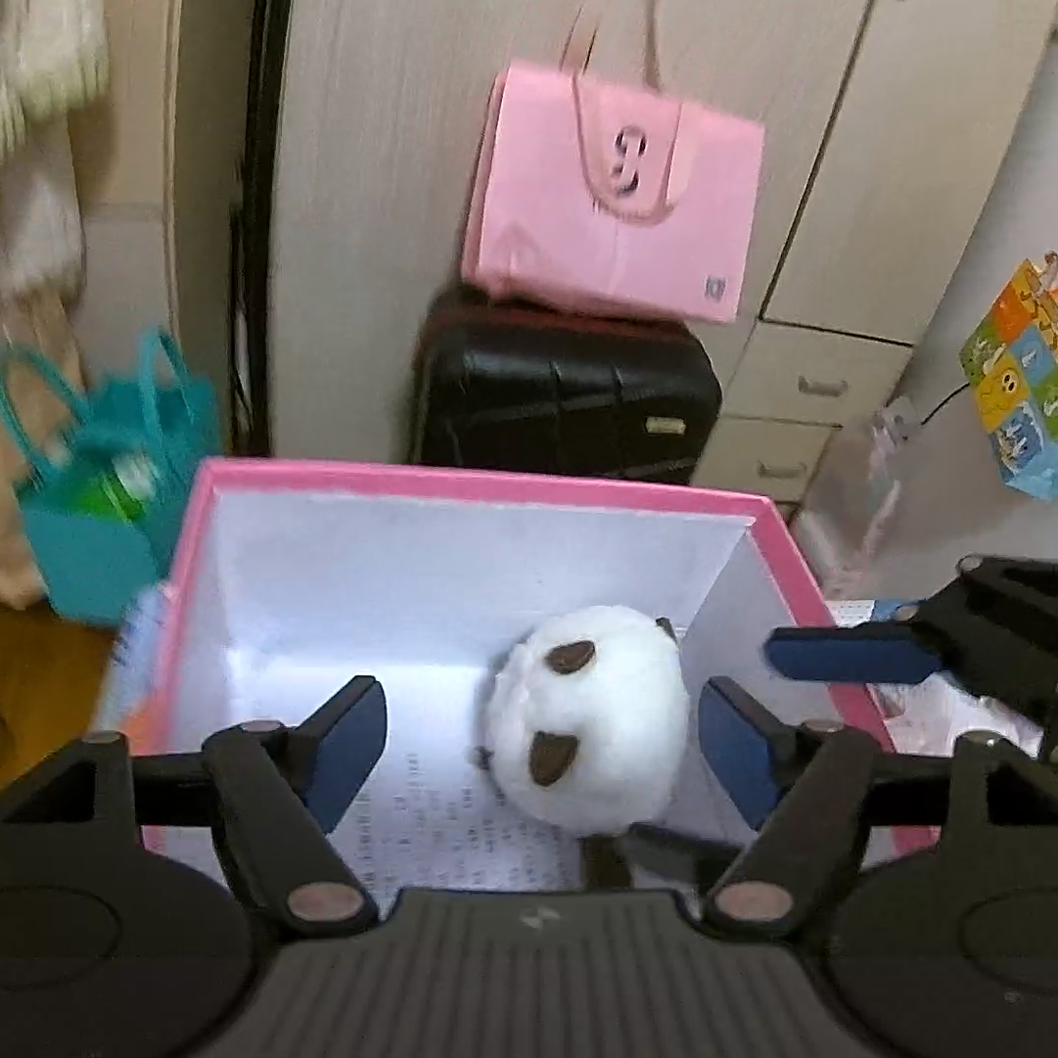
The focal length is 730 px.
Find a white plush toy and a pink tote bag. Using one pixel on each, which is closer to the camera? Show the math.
White plush toy: at (588, 709), depth ≈ 23.4 cm
Pink tote bag: at (611, 196), depth ≈ 75.6 cm
Compare the depths: 23.4 < 75.6
Closer to the camera: white plush toy
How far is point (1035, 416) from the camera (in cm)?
76.3
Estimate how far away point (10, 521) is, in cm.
74.5
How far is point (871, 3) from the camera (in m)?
0.70
